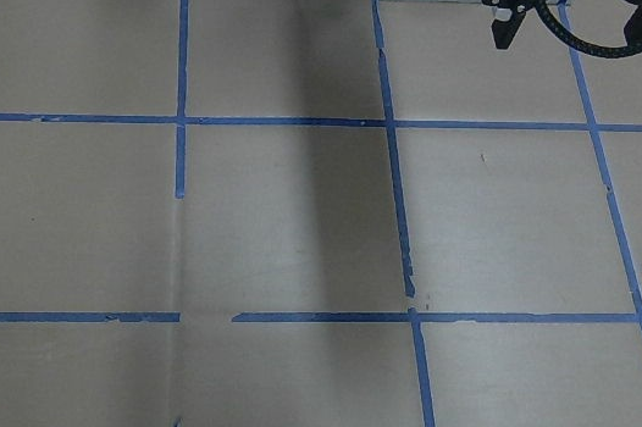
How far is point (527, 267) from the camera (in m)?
0.899
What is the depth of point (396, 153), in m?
0.960
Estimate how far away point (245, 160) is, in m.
0.946
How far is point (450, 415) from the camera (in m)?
0.817
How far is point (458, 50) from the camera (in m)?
1.040
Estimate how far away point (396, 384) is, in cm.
82.8
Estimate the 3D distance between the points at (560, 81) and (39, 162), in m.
0.625
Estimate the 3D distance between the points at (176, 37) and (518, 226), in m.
0.454
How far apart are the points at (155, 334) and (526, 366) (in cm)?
37.0
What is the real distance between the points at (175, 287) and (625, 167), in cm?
52.5
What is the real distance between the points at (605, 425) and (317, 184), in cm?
37.5
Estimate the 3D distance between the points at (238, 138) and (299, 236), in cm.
13.6
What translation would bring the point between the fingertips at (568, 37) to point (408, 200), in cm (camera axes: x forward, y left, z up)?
36.6, 3.7, -11.4
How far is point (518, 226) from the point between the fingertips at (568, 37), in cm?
38.8
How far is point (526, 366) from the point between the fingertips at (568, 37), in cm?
39.6
